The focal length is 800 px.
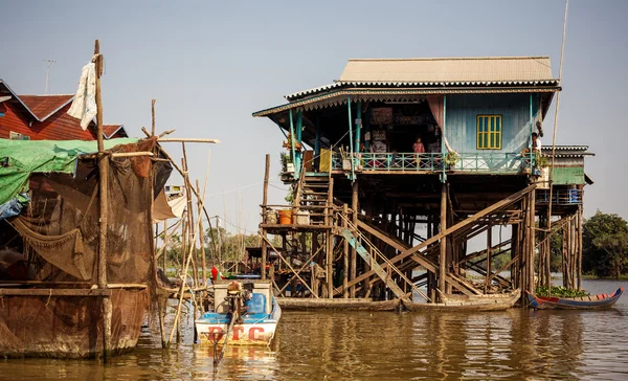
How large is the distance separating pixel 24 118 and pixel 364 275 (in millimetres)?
13506

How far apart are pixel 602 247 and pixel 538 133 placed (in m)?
47.4

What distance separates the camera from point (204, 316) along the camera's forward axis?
15.6 meters

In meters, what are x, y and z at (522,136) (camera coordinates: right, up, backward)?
(6.82, 1.76, -26.09)

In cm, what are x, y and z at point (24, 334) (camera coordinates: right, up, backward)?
(-496, -247, -1368)

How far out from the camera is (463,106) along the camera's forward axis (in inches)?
1043

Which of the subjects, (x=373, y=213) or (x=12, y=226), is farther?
(x=373, y=213)

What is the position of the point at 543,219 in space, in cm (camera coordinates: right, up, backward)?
(1059, -133, -3681)

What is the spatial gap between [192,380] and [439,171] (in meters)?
14.7

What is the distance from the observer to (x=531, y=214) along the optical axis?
26.1 metres

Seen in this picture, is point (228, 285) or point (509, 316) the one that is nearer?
point (228, 285)

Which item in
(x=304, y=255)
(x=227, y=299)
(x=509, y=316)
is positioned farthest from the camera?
(x=304, y=255)

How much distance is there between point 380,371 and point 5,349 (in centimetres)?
643

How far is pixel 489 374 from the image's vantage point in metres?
13.5

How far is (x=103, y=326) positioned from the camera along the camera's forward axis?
1335 centimetres

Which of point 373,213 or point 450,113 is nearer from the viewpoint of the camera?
point 450,113

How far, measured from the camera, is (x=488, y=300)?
981 inches

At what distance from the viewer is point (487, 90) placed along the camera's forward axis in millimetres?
25047

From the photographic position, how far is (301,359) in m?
14.9

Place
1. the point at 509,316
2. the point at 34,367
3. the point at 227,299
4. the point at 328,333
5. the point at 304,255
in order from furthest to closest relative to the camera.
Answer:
the point at 304,255, the point at 509,316, the point at 328,333, the point at 227,299, the point at 34,367

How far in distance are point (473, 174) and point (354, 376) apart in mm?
13790

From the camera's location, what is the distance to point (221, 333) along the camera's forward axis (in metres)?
15.3

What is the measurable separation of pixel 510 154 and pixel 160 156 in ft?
45.1
